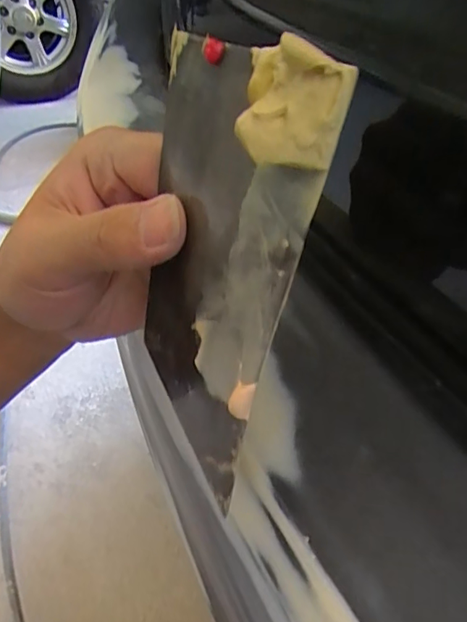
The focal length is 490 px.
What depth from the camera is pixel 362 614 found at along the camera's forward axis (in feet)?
0.45

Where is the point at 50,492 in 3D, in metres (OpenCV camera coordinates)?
(-0.309, 0.307, 0.818)

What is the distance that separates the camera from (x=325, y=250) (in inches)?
9.82

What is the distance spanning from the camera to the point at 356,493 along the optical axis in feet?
0.52

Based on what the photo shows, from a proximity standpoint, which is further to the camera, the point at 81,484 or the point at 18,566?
the point at 81,484

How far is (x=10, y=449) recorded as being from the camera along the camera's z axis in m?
0.88

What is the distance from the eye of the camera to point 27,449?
2.887 ft

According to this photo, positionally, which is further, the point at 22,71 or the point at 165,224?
the point at 22,71

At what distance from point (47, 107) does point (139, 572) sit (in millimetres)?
1846

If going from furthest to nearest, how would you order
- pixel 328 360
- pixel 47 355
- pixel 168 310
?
pixel 47 355 > pixel 328 360 > pixel 168 310

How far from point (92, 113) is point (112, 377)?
657mm

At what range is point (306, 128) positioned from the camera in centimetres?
9.8

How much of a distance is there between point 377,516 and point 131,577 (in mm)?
685

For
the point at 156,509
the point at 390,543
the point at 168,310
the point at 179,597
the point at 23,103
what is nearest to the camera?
the point at 390,543

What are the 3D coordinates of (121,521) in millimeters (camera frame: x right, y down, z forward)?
(-181, 339, 782)

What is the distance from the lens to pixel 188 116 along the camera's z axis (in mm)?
152

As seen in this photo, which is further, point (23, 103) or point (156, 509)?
point (23, 103)

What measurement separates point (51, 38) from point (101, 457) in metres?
1.91

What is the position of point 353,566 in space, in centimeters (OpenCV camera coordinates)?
(3.5, 7.6, 14.3)

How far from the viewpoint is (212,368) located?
0.15 metres

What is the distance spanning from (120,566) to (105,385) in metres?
0.36

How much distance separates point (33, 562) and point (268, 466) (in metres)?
0.73

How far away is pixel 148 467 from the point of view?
0.84 meters
